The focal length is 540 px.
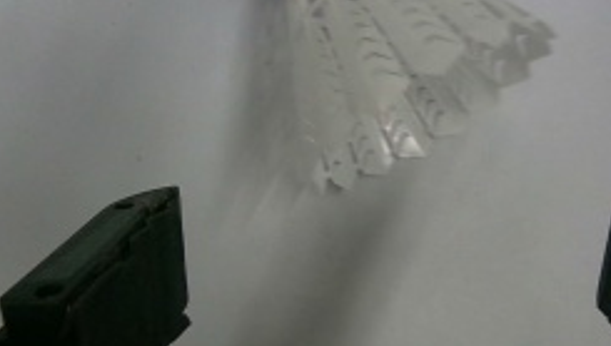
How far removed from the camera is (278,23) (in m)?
0.153

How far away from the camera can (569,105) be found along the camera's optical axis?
0.518ft

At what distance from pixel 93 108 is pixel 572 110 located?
0.137m

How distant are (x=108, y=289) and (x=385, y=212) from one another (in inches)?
3.68

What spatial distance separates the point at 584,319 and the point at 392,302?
6.1 centimetres

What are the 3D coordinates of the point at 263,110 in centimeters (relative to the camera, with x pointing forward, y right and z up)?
(15.3, -1.1, 1.7)

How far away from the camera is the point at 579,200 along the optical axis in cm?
15.8

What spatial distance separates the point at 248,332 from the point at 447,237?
0.208 ft

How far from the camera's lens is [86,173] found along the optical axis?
15.0 cm

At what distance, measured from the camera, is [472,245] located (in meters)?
0.156

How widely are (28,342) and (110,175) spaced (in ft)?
0.286

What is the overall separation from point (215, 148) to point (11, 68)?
56 millimetres

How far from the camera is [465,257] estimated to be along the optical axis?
15.6cm

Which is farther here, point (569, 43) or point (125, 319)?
point (569, 43)

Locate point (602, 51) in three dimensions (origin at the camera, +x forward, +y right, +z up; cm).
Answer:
(15.8, 9.0, 3.7)

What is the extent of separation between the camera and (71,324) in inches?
2.65

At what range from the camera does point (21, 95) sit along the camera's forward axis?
0.149m

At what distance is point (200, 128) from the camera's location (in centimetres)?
15.2

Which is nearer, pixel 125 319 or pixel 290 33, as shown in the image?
pixel 125 319

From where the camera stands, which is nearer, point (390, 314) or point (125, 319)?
point (125, 319)

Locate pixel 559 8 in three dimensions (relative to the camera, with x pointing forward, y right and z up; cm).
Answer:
(15.8, 7.6, 4.9)
